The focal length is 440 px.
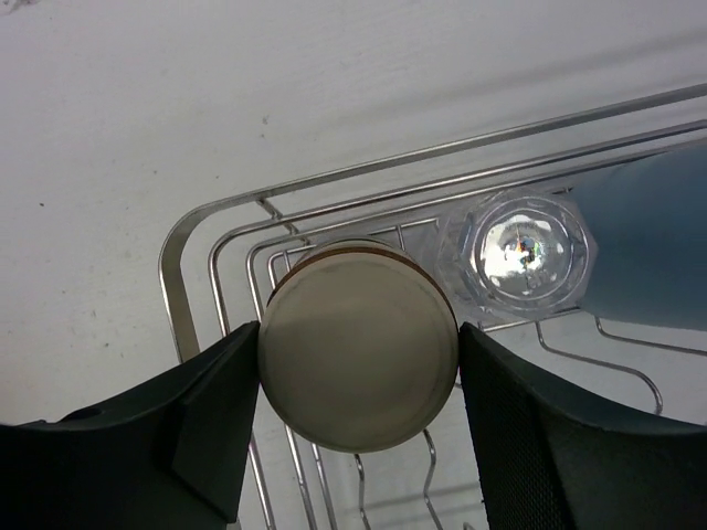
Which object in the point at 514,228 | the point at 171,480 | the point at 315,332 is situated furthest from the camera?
the point at 514,228

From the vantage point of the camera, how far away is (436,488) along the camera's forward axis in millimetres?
259

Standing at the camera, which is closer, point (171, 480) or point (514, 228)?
point (171, 480)

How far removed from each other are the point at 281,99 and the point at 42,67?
5.61 inches

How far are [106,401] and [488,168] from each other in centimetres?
22.0

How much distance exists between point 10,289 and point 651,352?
0.383 meters

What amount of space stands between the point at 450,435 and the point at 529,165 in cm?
16.3

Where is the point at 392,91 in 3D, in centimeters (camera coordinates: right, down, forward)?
(1.7, -10.3, 24.7)

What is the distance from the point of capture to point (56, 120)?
253 mm

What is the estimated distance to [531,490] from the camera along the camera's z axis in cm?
8.2

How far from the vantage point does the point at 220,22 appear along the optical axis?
0.248 metres

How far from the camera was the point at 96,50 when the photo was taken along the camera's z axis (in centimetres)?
25.1

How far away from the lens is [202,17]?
0.815ft

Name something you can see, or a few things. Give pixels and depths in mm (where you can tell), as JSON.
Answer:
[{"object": "clear glass", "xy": [519, 247]}, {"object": "light blue cup", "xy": [651, 244], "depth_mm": 148}]

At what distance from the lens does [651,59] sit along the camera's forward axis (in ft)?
0.795

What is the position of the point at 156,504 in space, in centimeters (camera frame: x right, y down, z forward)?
(-3.4, 3.8, 7.0)

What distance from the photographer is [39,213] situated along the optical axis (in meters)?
0.256
